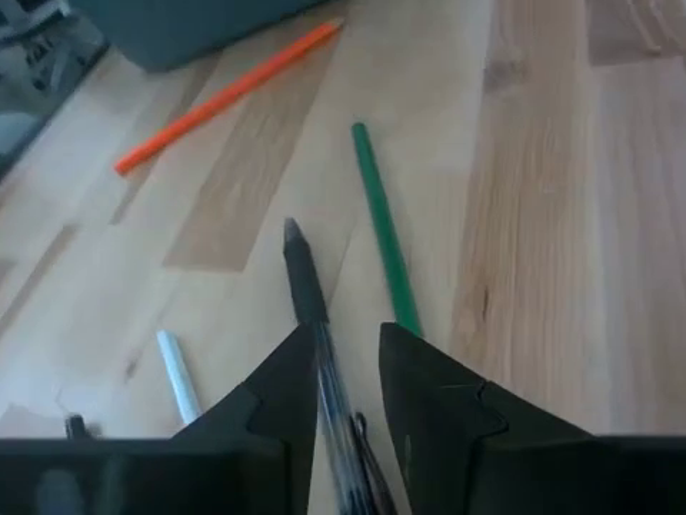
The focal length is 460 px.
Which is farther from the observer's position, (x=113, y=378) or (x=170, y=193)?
(x=170, y=193)

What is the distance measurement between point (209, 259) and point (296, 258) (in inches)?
1.86

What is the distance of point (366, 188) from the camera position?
0.661ft

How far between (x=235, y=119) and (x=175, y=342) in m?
0.145

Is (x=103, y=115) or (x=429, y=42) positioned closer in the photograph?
(x=429, y=42)

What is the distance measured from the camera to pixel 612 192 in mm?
170

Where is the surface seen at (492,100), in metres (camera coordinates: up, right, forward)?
(0.070, 0.067, 0.215)

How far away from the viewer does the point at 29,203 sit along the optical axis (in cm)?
28.2

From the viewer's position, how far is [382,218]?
0.189 meters

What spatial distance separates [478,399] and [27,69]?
11.892 ft

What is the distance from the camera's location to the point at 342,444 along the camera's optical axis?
0.457 feet

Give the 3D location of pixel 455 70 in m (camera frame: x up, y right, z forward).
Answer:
(0.093, 0.055, 0.236)

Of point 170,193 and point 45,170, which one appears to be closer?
point 170,193

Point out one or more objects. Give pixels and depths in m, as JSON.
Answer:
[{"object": "long black pen", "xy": [306, 279], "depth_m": 0.176}, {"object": "green pencil", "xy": [385, 246], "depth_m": 0.180}]

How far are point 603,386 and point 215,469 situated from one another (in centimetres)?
12.9

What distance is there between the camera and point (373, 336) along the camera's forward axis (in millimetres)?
160

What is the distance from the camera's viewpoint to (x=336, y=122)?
0.783ft

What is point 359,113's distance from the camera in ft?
0.779
